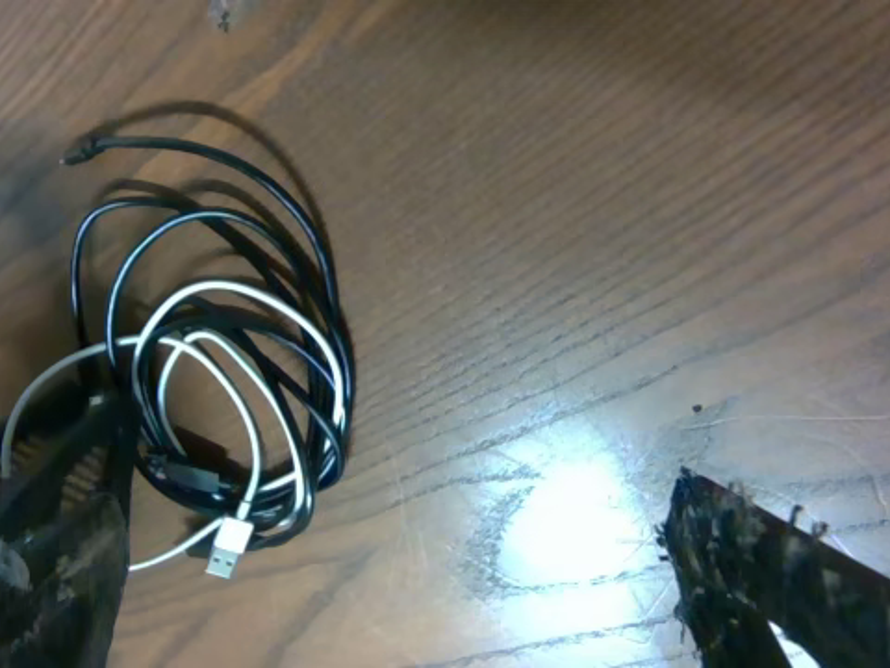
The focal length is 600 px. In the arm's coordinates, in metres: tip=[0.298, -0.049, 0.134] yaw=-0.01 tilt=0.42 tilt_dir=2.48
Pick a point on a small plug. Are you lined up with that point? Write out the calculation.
Small plug: pixel (234, 531)
Going straight down, the gripper lands at: (509, 358)
Gap right in the image ~ -0.124 m
Gap up in the image ~ -0.094 m
Image right, in the arm's axes = (cos(yaw), sin(yaw)) = (cos(-0.01), sin(-0.01)) = (1.000, -0.010)
Image up, in the arm's axes = (-sin(yaw), cos(yaw)) = (0.010, 1.000)
Move = gap right * image right + gap up * image up = -0.124 * (1.000, -0.010) + (-0.094) * (0.010, 1.000) = (-0.125, -0.093) m
Goal = tip + move = (0.298, -0.049) + (-0.125, -0.093) = (0.173, -0.142) m
Length of the move = sqrt((-0.125)**2 + (-0.093)**2) = 0.156 m
Lined up (within 0.02 m)? 0.156 >= 0.02, so no
